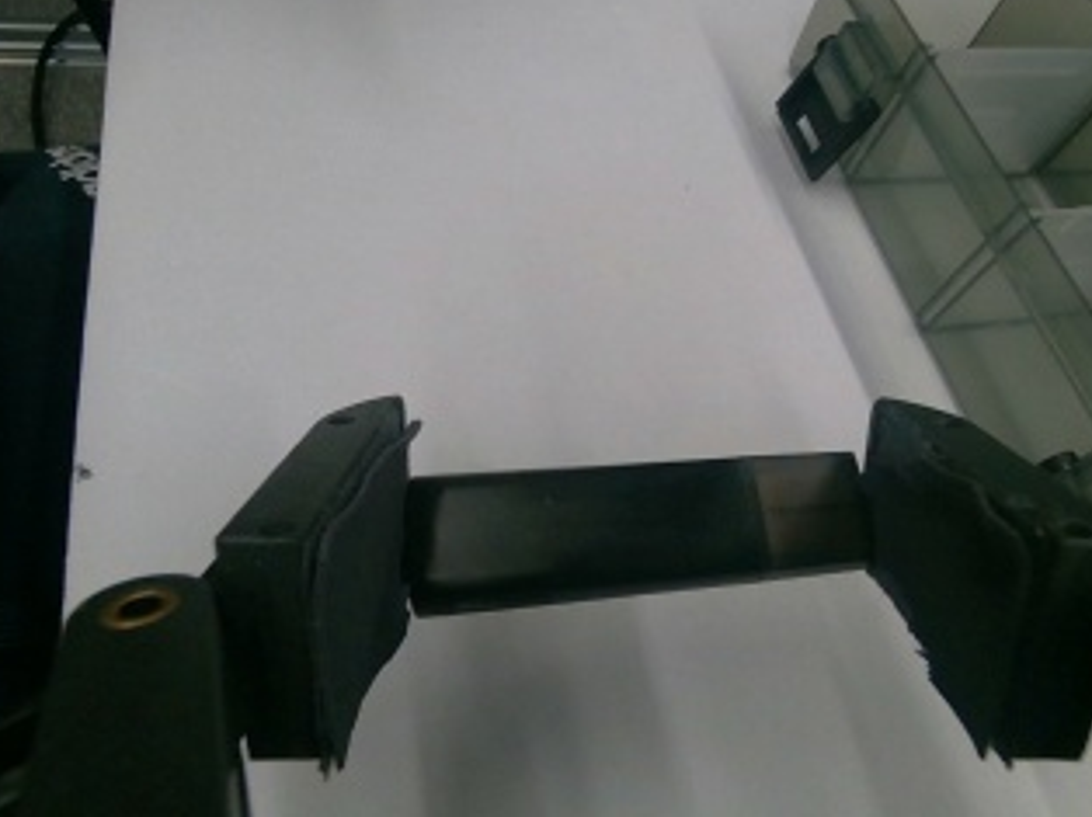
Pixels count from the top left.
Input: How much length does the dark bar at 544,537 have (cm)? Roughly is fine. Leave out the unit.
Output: 5
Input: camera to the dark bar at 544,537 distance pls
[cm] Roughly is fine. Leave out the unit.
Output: 8
